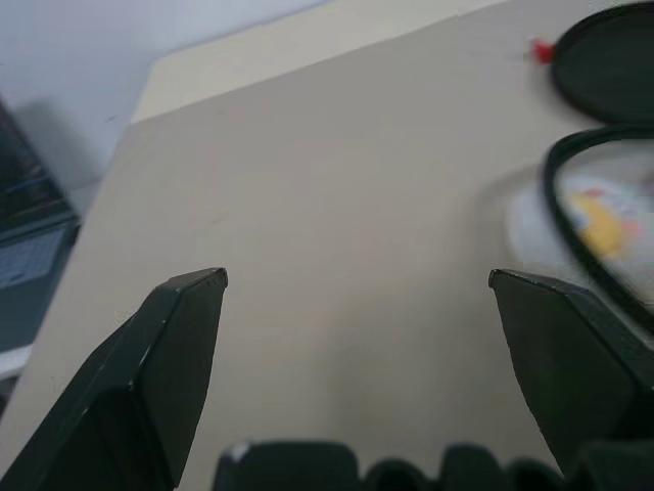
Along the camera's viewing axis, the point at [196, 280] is 3.3 inches out.
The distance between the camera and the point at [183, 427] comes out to 2.8 inches.
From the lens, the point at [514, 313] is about 3.6 inches away.
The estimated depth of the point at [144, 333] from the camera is 2.6 inches.
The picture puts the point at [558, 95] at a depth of 11.1 inches.
